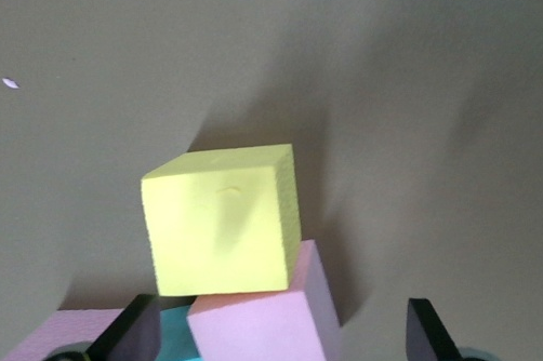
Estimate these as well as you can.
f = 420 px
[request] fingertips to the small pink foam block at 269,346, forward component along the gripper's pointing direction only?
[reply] 3 centimeters
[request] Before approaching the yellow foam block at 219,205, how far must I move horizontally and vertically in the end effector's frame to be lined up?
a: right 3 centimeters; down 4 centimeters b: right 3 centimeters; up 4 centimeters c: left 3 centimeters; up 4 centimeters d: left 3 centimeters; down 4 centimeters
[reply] c
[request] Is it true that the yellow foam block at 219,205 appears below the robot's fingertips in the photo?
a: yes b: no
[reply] b
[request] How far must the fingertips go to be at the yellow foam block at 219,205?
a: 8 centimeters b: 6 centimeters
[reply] b
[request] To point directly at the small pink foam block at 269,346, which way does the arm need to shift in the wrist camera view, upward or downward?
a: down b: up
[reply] a
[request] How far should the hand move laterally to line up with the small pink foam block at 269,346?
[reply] Left 1 centimeter
